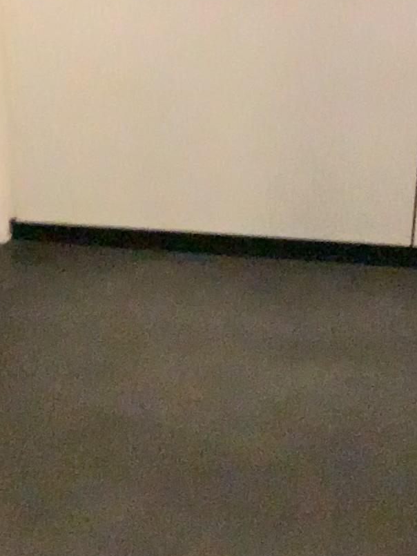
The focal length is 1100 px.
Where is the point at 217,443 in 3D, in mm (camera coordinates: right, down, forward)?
(18, 343, 2324)

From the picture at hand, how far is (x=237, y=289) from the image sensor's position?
2911 mm

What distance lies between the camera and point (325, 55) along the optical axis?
2810mm

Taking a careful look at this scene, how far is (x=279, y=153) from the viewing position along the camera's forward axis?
2.95 metres

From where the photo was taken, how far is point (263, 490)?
2.19m

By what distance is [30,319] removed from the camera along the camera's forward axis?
2767 millimetres

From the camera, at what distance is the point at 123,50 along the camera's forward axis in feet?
9.45

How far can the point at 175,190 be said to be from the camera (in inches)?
120

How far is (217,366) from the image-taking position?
2.59 meters

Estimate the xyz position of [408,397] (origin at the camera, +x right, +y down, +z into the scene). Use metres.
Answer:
(0.44, 0.26, 2.47)

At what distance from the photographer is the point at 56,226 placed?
3147mm
